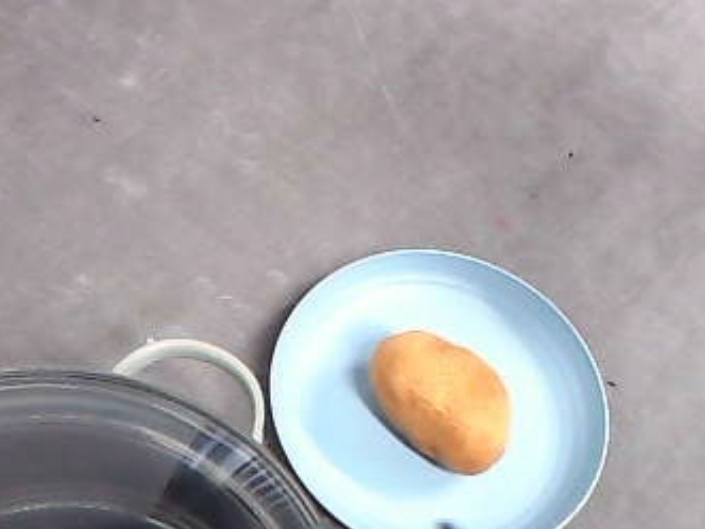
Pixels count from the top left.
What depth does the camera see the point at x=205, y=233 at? 61.0 centimetres.
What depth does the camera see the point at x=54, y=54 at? 66.9 centimetres.
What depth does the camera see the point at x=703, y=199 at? 69.1 centimetres.
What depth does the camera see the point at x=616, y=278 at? 64.0 centimetres.
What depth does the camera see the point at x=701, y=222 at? 67.9 centimetres.
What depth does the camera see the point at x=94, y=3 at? 70.2 centimetres.
